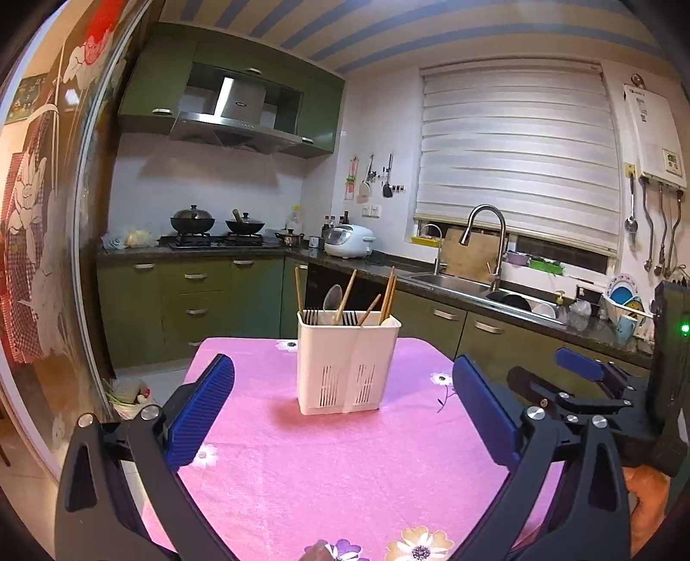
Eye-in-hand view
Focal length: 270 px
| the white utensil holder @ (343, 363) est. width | 5.4 in |
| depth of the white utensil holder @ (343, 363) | 14.4 in |
